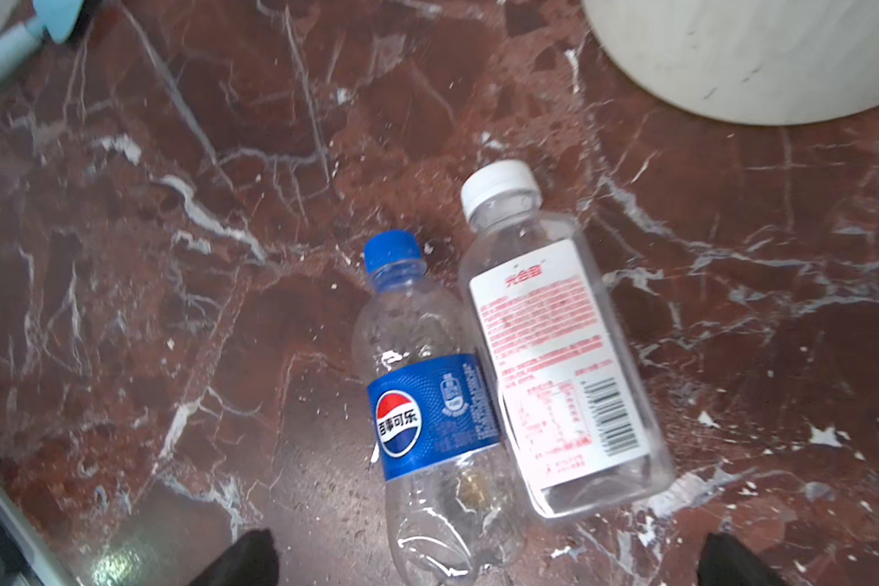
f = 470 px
(1) To slide the white-capped bottle at x=569, y=392 toward the blue cap at x=395, y=245, which way should I push it, left or right, from the camera's view?
Solution: left
(2) Which side of the white-capped bottle at x=569, y=392 would I tap, left or right as seen in the image, to move it closer to the blue cap at x=395, y=245?
Solution: right
